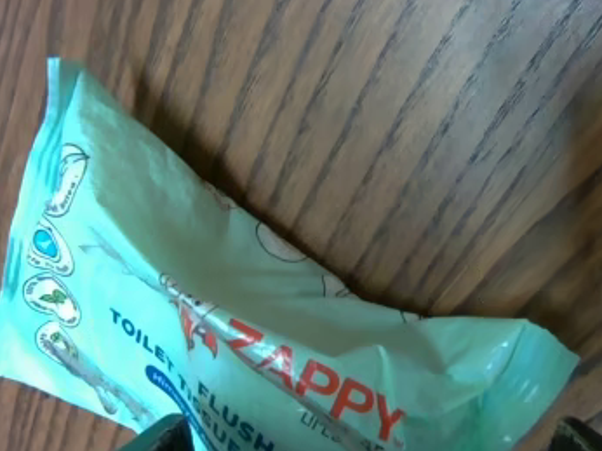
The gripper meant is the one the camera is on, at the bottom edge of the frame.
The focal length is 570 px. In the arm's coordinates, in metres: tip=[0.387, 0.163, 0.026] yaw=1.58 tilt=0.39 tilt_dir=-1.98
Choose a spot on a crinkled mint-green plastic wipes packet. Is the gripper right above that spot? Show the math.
Crinkled mint-green plastic wipes packet: at (267, 363)
Where the gripper would land: (367, 444)
Offset right in the picture: about -0.018 m
Offset up in the picture: about 0.012 m
Picture right, in the arm's axes = (cos(yaw), sin(yaw)) = (cos(1.58), sin(1.58)) = (-0.009, 1.000)
Picture up, in the arm's axes = (-sin(yaw), cos(yaw)) = (-1.000, -0.009)
Move = offset right * picture right + offset up * picture up = -0.018 * (-0.009, 1.000) + 0.012 * (-1.000, -0.009) = (-0.012, -0.018) m
New position = tip + move = (0.387, 0.163) + (-0.012, -0.018) = (0.375, 0.145) m
Length of the move = sqrt((-0.012)^2 + (-0.018)^2) = 0.022 m
Lined up (within 0.02 m)? 0.022 >= 0.02, so no
